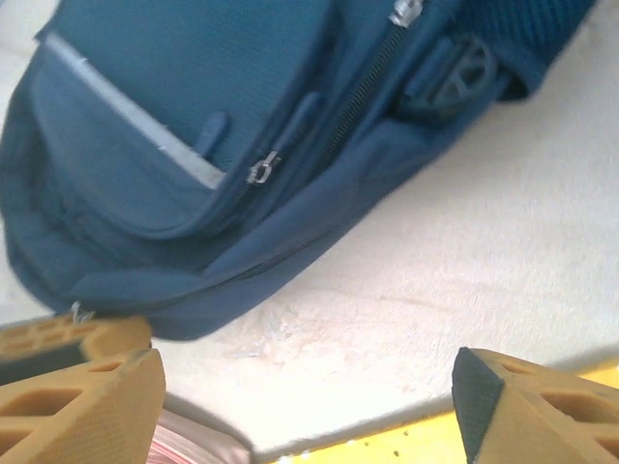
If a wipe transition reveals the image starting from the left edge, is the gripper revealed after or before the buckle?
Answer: before
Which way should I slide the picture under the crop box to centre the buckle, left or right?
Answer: left
